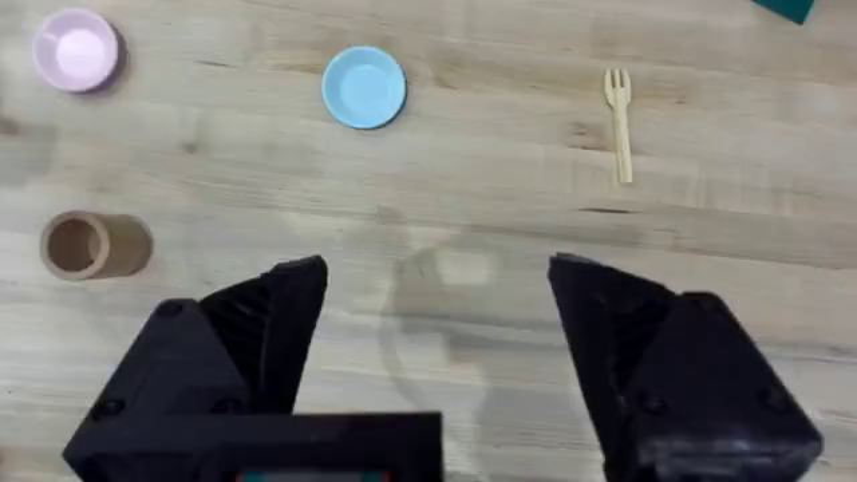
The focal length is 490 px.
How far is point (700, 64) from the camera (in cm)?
48.9
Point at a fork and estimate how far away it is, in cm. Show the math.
Location: (619, 121)
Edges: (617, 68), (619, 182)
Size in pixels = sqrt((619 - 617)**2 + (182 - 68)**2) = 114 px
True size ~ 11.3 cm
Distance from the camera = focal length * true size / size in pixels = 490 * 11.3 / 114 = 48.6 cm
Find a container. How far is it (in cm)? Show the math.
Location: (93, 247)
Edges: (96, 213), (96, 277)
Size in pixels = 277 - 213 = 64 px
True size ~ 5.4 cm
Distance from the camera = focal length * true size / size in pixels = 490 * 5.4 / 64 = 41.3 cm
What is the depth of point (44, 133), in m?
0.464
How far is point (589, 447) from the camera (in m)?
0.469
